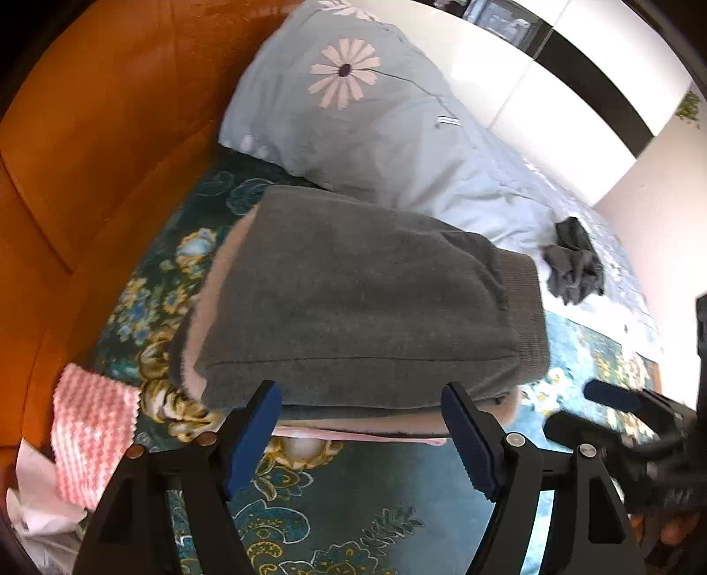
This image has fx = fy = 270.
### What is the range offset of the spot at <549, 329> behind the spot at <143, 377>? No need to be exact.
26 centimetres

